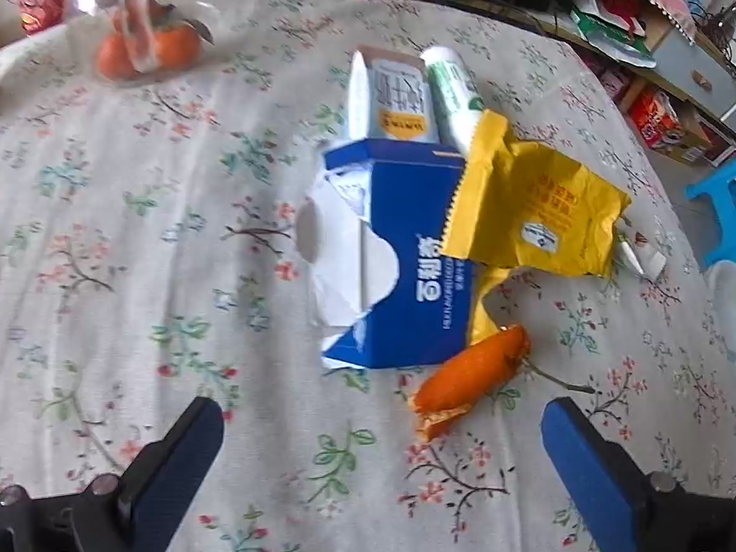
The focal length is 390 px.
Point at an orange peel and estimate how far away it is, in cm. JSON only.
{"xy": [474, 380], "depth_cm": 15.7}
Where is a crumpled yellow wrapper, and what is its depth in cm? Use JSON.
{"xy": [540, 213], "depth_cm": 18.7}
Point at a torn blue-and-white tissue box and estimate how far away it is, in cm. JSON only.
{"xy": [396, 276], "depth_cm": 16.2}
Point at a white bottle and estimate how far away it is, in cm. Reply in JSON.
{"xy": [452, 94], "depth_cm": 21.8}
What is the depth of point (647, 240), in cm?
25.7
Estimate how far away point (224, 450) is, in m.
0.141
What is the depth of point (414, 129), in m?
0.193
